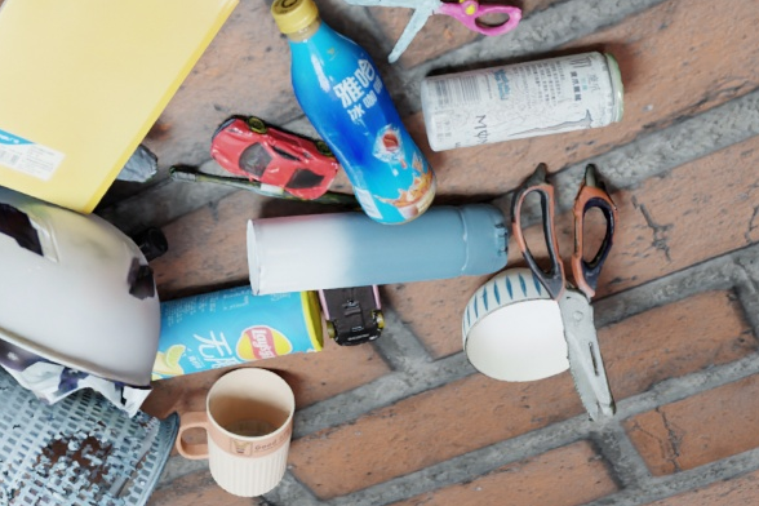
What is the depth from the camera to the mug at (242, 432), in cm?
115.9
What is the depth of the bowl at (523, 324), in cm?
107.1
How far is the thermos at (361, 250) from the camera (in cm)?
98.9
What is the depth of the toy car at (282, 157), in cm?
95.7
